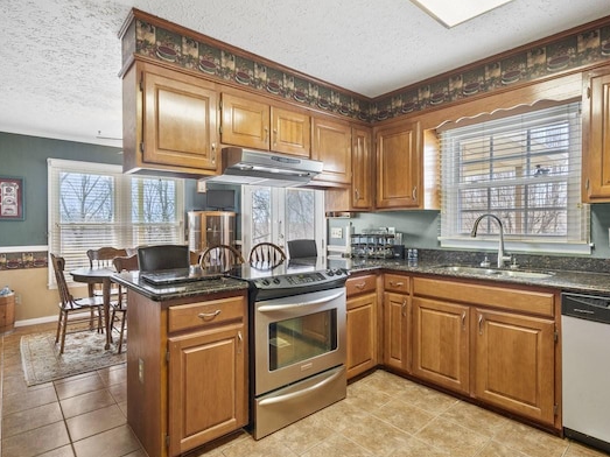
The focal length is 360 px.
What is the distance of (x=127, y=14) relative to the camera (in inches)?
83.3

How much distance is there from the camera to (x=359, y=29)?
7.75 feet

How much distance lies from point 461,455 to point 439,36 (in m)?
2.59

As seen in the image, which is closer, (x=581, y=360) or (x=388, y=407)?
(x=581, y=360)

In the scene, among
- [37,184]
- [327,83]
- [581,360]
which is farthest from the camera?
[37,184]

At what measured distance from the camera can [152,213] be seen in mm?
5437

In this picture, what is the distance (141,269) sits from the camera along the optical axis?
2.47m

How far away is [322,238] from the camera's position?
4.24m

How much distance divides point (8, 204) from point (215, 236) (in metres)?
2.65

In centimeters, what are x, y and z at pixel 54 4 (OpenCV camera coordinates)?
(-144, -129, 198)

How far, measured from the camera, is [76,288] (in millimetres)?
4757

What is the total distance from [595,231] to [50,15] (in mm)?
3777

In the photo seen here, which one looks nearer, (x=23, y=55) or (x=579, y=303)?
(x=579, y=303)

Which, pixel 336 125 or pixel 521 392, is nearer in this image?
pixel 521 392

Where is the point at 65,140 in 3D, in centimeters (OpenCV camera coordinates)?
(-324, -119, 469)

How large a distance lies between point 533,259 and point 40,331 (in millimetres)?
5183

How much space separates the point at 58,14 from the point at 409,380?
3.52m

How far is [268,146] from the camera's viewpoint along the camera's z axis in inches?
113

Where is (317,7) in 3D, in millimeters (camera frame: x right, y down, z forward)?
(72, -1300, 2112)

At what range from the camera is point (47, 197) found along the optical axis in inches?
180

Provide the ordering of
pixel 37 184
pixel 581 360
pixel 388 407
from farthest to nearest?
pixel 37 184 → pixel 388 407 → pixel 581 360

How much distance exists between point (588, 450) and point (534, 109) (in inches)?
88.9

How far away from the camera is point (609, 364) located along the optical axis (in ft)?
6.48
